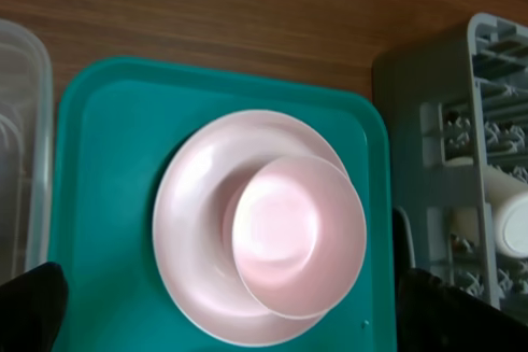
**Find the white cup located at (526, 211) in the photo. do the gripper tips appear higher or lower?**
lower

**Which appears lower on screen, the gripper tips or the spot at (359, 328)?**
the spot at (359, 328)

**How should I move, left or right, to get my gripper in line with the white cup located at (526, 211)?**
right

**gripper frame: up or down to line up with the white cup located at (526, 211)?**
down

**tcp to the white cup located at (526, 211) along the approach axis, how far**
6.1 in

